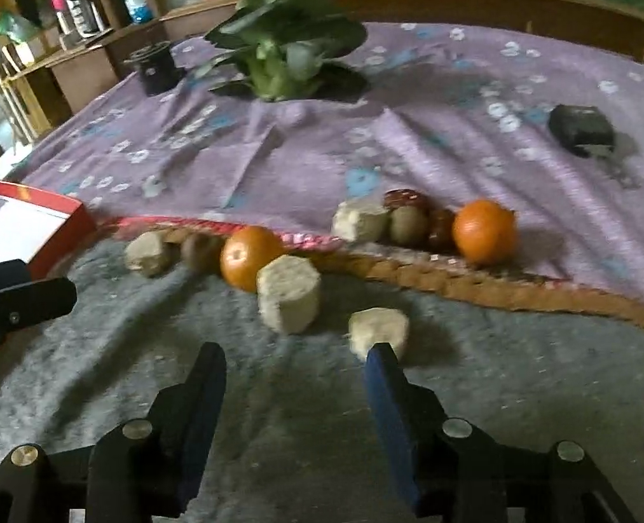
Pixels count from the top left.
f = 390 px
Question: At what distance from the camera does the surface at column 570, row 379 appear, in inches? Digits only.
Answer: 5.7

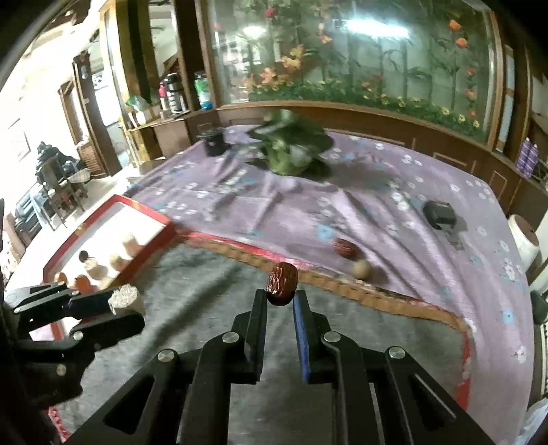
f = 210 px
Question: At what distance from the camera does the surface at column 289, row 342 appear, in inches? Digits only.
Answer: 6.8

